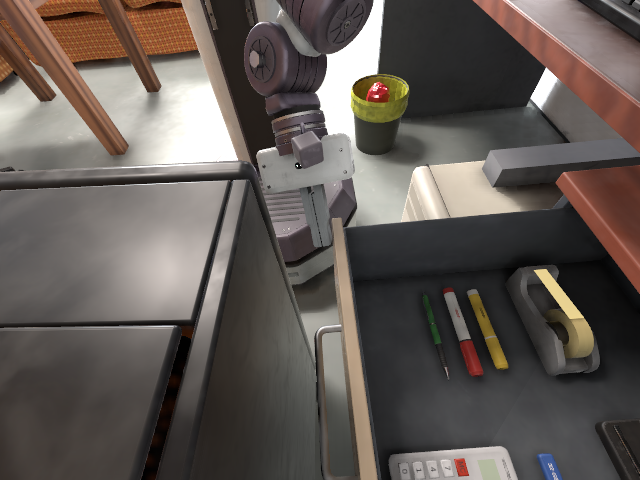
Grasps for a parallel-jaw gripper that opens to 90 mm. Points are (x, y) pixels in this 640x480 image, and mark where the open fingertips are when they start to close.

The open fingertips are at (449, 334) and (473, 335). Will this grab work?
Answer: Yes

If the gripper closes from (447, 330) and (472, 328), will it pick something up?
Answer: Yes

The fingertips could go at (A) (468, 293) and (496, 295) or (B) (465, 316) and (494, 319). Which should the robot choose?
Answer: B

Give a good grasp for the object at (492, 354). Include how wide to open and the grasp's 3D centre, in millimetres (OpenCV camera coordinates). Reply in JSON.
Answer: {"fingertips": [[472, 328], [495, 326]], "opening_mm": 36, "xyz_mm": [257, 137, 469]}

